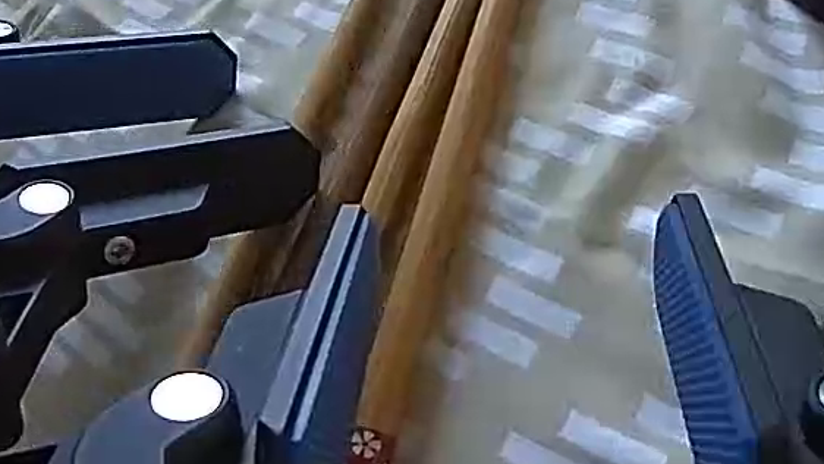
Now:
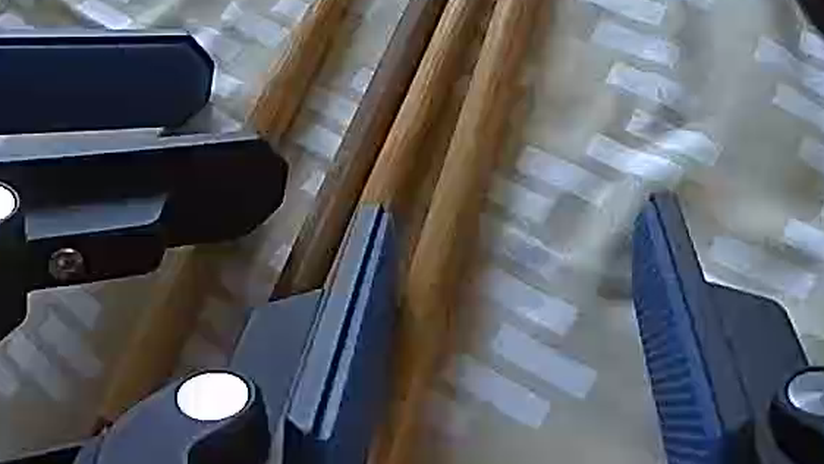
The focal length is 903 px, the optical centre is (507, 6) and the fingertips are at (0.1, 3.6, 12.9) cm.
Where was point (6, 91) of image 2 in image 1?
[50, 91]
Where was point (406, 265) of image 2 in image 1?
[410, 229]
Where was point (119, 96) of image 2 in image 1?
[151, 92]
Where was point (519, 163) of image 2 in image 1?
[510, 132]
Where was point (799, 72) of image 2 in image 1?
[765, 33]
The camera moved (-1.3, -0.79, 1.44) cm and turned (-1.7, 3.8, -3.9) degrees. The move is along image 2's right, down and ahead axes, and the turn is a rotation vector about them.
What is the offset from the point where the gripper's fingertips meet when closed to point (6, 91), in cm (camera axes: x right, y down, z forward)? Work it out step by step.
Same point in image 1: (50, 91)
Lens distortion: too large to triangulate
Estimated depth ≈ 13.2 cm
Right of the camera ≈ -8.3 cm
Down from the camera ≈ 1.4 cm
From the fingertips = (right, down, depth) - fingertips = (-8.3, 1.4, 13.2) - (0.1, 3.6, 12.9) = (-8.4, -2.2, 0.3) cm
Would closing now pinch that exact spot? no
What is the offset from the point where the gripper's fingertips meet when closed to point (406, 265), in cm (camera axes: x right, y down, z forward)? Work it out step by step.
Same point in image 1: (410, 229)
Lens distortion: small
Corrected for the turn = (410, 229) rotated by (1.7, -3.8, 3.9) degrees = (336, 194)
Parallax in y = 194 - 265 = -71 px
Pixels from centre = 194 - 6 = 188 px
Depth = (focal length × move down - pixels from centre × move ahead) / parallax = (903 × (-0.79) - 188 × 1.44) / (-71) = (-713.37 - 270.72) / (-71) = -984.09 / (-71) = 13.9 cm
Right of the camera = (x - centre x) × depth / focal length = (406 - 507) × 13.9 / 903 = -1.6 cm
Down from the camera = (y - centre y) × depth / focal length = (265 - 6) × 13.9 / 903 = 4.0 cm
From the fingertips = (right, down, depth) - fingertips = (-1.6, 4.0, 13.9) - (0.1, 3.6, 12.9) = (-1.7, 0.4, 1.0) cm
Would closing now pinch that exact spot? maybe
